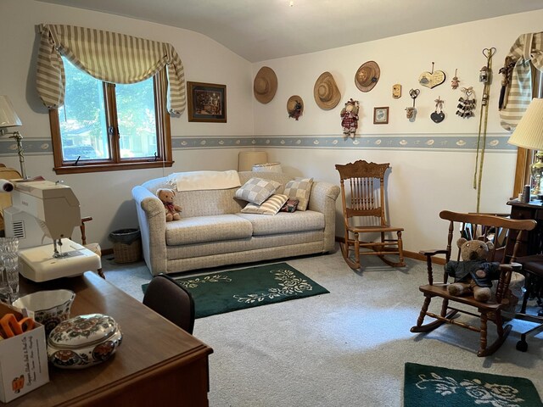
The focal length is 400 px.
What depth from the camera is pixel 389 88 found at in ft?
13.5

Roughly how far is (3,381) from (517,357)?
2.54 metres

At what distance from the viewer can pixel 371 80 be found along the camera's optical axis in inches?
166

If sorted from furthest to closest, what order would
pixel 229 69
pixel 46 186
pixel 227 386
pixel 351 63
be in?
pixel 229 69, pixel 351 63, pixel 227 386, pixel 46 186

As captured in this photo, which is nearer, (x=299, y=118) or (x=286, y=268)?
(x=286, y=268)

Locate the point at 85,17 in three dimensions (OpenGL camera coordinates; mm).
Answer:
(-1827, 1827, -3957)

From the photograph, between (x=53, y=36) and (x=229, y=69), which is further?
(x=229, y=69)

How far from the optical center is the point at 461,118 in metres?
3.66

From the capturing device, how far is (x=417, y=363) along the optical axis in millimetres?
2254

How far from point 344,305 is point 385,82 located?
2.36 meters

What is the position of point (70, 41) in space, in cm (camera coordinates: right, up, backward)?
(-191, 154, -384)

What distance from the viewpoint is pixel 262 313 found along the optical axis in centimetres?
289

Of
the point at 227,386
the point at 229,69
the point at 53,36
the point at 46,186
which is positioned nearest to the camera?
the point at 46,186

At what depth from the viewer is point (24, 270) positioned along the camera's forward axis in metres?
1.42

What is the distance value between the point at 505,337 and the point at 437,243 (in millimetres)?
1547

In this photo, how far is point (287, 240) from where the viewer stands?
398cm

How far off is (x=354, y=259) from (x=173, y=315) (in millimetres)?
2935

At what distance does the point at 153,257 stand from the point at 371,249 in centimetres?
229

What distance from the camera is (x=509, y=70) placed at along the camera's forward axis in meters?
3.28

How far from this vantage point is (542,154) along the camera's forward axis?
2965 millimetres

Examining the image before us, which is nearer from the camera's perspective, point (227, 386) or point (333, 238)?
point (227, 386)

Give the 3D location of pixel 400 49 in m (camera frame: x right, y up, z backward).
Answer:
(1.27, 1.51, -3.96)

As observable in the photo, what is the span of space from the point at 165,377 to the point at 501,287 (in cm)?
207
